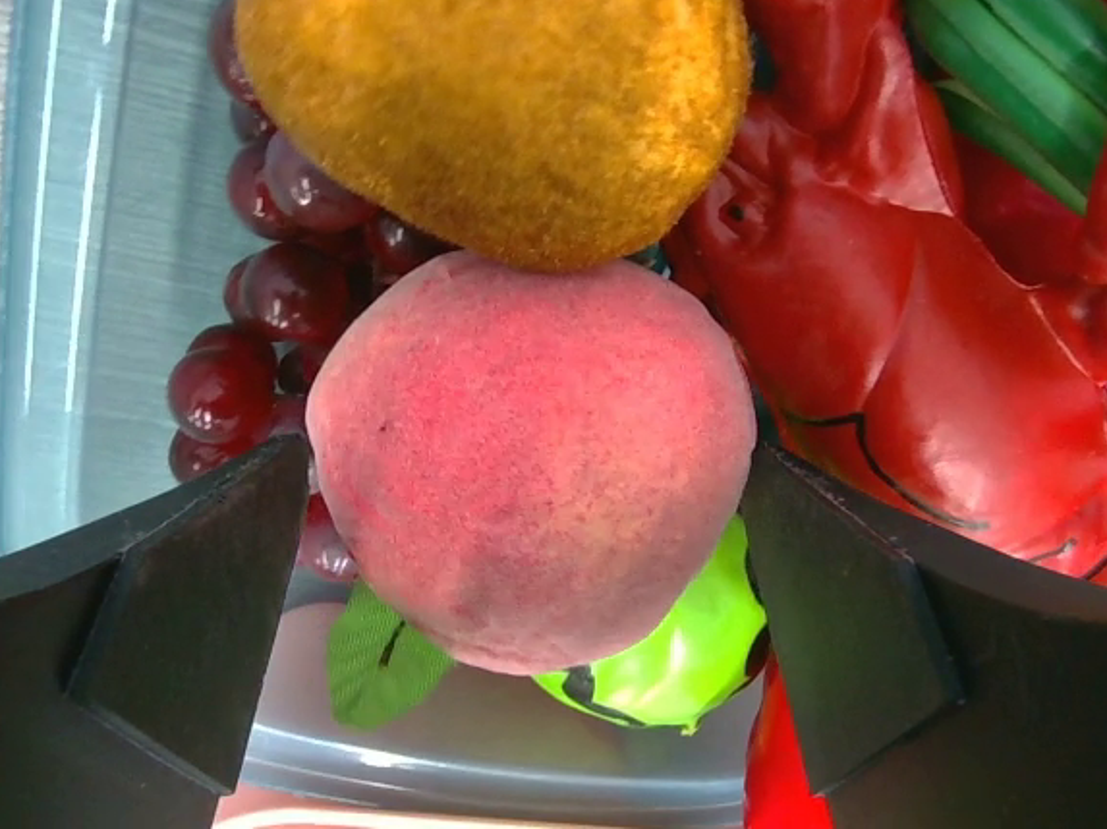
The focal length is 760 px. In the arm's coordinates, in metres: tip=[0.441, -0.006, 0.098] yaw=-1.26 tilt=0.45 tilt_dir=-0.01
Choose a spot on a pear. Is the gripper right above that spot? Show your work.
Pear: pixel (520, 74)
Spot straight below the gripper: (520, 455)
Offset right in the picture ≈ -0.006 m
Offset up in the picture ≈ 0.074 m
Picture right, in the arm's axes = (cos(yaw), sin(yaw)) = (cos(-1.26), sin(-1.26)) = (0.306, -0.952)
Picture up, in the arm's axes = (-sin(yaw), cos(yaw)) = (0.952, 0.306)
Move = offset right × picture right + offset up × picture up = -0.006 × (0.306, -0.952) + 0.074 × (0.952, 0.306) = (0.069, 0.028) m
Goal = tip + move = (0.441, -0.006) + (0.069, 0.028) = (0.510, 0.022) m
Distance to move = √(0.069² + 0.028²) = 0.074 m
Lined up (within 0.02 m)? 0.074 ≥ 0.02, so no
